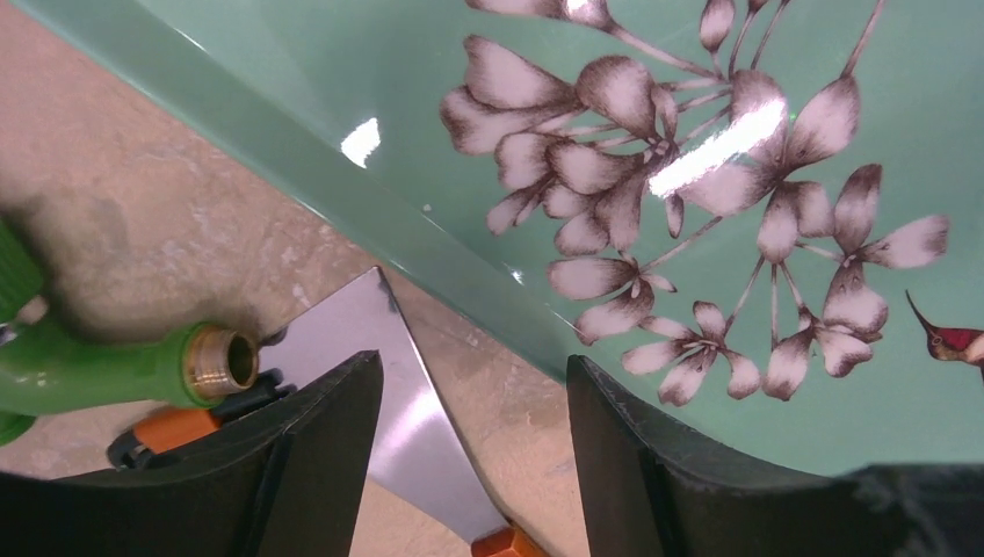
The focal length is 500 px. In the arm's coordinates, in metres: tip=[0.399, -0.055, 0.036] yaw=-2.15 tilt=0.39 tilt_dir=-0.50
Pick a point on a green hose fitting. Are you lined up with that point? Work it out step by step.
Green hose fitting: at (66, 374)
Where the gripper would land: (477, 327)
Error right in the image ~ -0.122 m
Error up in the image ~ -0.005 m
Image right, in the arm's axes = (cos(yaw), sin(yaw)) = (cos(-2.15), sin(-2.15)) = (-0.547, -0.837)
Image up, in the arm's axes = (-sin(yaw), cos(yaw)) = (0.837, -0.547)
Move = error right * image right + error up * image up = -0.122 * (-0.547, -0.837) + (-0.005) * (0.837, -0.547) = (0.063, 0.105) m
Goal = tip + move = (0.399, -0.055) + (0.063, 0.105) = (0.462, 0.050) m
Length of the move = sqrt(0.063**2 + 0.105**2) = 0.122 m
Lined up (within 0.02 m)? 0.122 >= 0.02, so no
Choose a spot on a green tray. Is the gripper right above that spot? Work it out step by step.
Green tray: at (391, 105)
Where the gripper would land: (477, 327)
Error right in the image ~ -0.021 m
Error up in the image ~ 0.071 m
Image right, in the arm's axes = (cos(yaw), sin(yaw)) = (cos(-2.15), sin(-2.15)) = (-0.547, -0.837)
Image up, in the arm's axes = (-sin(yaw), cos(yaw)) = (0.837, -0.547)
Move = error right * image right + error up * image up = -0.021 * (-0.547, -0.837) + 0.071 * (0.837, -0.547) = (0.071, -0.021) m
Goal = tip + move = (0.399, -0.055) + (0.071, -0.021) = (0.470, -0.076) m
Length of the move = sqrt(0.071**2 + (-0.021)**2) = 0.074 m
Lined up (within 0.02 m)? 0.074 >= 0.02, so no
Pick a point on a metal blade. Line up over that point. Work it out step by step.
Metal blade: at (421, 469)
Where the gripper would land: (477, 327)
Error right in the image ~ -0.023 m
Error up in the image ~ -0.067 m
Image right, in the arm's axes = (cos(yaw), sin(yaw)) = (cos(-2.15), sin(-2.15)) = (-0.547, -0.837)
Image up, in the arm's axes = (-sin(yaw), cos(yaw)) = (0.837, -0.547)
Move = error right * image right + error up * image up = -0.023 * (-0.547, -0.837) + (-0.067) * (0.837, -0.547) = (-0.043, 0.056) m
Goal = tip + move = (0.399, -0.055) + (-0.043, 0.056) = (0.356, 0.001) m
Length of the move = sqrt((-0.043)**2 + 0.056**2) = 0.071 m
Lined up before the move (within 0.02 m)? 0.071 >= 0.02, so no
